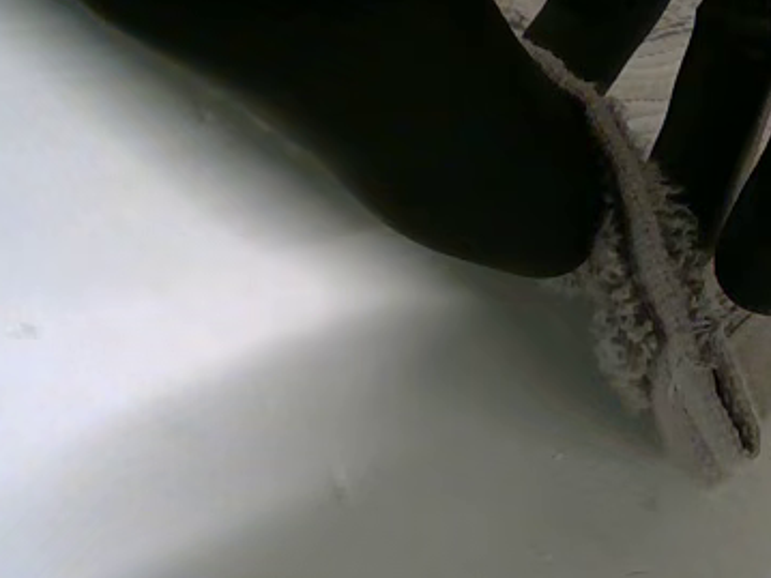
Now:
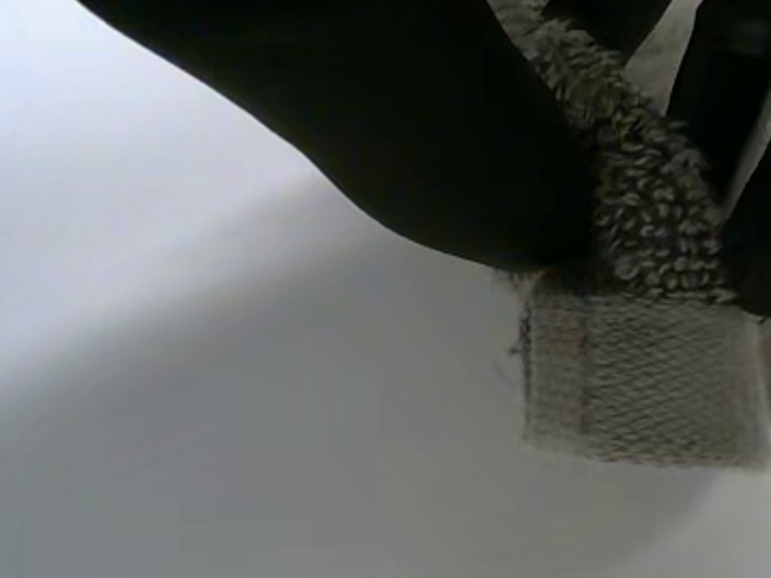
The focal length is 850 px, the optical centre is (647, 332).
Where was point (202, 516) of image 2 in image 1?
out of view
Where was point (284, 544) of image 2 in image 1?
out of view
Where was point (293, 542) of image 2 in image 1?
out of view
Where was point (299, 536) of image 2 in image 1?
out of view
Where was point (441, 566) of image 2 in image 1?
out of view
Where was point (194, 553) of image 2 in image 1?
out of view
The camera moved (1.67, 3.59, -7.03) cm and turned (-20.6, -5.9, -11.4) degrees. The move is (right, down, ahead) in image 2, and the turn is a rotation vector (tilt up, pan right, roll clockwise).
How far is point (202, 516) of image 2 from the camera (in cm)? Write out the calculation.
Same point in image 1: out of view, so can't triangulate
Estimated depth ≈ 21.0 cm
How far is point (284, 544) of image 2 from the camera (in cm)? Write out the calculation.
Same point in image 1: out of view, so can't triangulate
Estimated depth ≈ 21.4 cm
